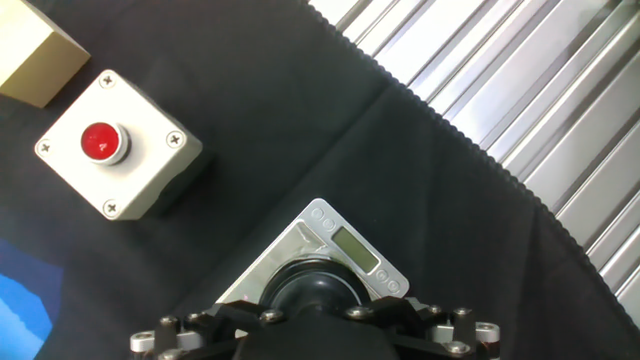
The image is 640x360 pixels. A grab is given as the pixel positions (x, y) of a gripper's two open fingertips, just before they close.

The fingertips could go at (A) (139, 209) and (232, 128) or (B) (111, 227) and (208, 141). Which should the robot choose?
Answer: B

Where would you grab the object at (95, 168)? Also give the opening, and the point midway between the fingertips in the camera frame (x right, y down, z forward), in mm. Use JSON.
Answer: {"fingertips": [[71, 191], [164, 99]], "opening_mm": 90, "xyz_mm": [-143, -22, 317]}

